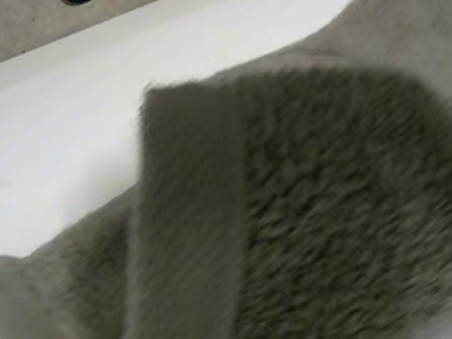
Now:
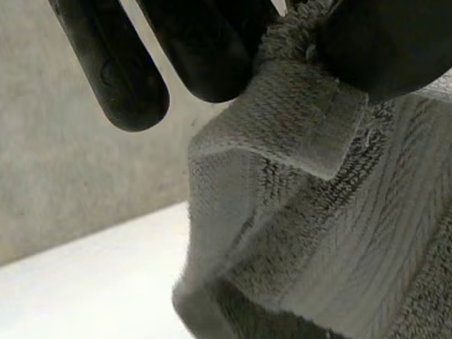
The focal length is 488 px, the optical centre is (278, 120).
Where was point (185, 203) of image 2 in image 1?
[4, 63]
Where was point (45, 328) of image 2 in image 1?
out of view
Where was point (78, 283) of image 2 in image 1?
out of view
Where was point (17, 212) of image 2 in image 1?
out of view
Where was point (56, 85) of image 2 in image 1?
out of view
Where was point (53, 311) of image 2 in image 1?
out of view
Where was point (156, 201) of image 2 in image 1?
out of view
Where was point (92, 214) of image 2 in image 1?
out of view
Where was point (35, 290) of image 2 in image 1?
out of view
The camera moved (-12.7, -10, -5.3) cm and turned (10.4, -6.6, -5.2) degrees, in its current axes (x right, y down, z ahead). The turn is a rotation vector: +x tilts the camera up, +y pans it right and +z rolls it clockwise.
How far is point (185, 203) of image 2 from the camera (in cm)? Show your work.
Match in image 1: (4, 63)
Lens distortion: small
Corrected for the turn = (4, 63) rotated by (-10.4, 6.6, 5.2) degrees = (78, 132)
Disparity in x = 78 - 185 = -107 px
Pixels from centre = 78 - 278 = -200 px
Depth = (focal length * move right - pixels from centre * move ahead) / disparity = (488 * (-12.7) - (-200) * (-5.3)) / (-107) = (-6197.6 - 1060) / (-107) = -7257.6 / (-107) = 67.8 cm
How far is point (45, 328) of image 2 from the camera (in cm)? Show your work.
Match in image 1: out of view, so can't triangulate
Estimated depth ~ 46.6 cm
